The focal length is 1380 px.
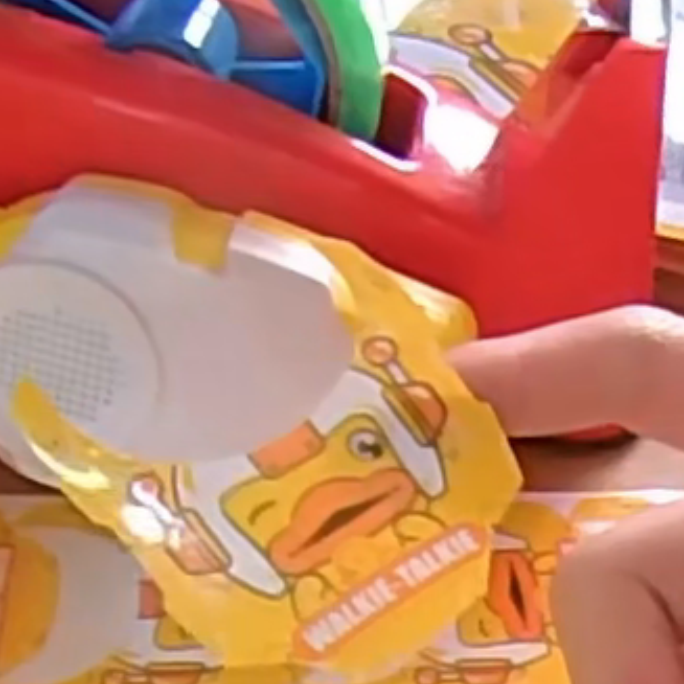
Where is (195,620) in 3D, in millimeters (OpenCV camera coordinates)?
(-22, 41, 204)

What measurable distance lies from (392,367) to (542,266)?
112 mm

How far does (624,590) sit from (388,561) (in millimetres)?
36

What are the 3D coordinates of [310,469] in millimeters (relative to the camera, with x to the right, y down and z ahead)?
(-5, 18, 200)

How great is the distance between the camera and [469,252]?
0.30 meters

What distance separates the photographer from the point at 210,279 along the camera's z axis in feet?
0.88

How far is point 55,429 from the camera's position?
7.63 inches

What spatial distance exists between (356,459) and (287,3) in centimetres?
12.9

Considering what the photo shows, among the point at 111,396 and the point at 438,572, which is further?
the point at 111,396

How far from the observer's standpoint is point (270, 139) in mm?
293

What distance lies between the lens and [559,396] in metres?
0.20

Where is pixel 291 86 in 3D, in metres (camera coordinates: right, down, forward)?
(-0.011, -0.058, 0.315)

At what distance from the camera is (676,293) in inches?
13.97

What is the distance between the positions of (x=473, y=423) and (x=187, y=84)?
0.12m

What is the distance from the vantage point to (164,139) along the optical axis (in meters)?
0.29

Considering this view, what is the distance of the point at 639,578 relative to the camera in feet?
0.68

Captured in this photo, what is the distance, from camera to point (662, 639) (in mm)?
200

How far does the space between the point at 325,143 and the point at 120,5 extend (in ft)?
0.21

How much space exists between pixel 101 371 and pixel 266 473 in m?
0.09
